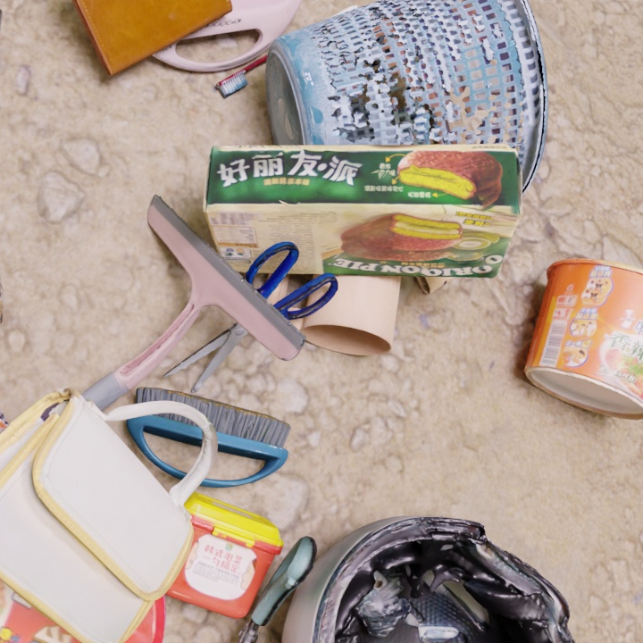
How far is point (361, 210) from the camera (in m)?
0.636
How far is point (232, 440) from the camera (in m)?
0.668
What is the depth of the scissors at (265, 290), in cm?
68.6
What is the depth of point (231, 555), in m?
0.629
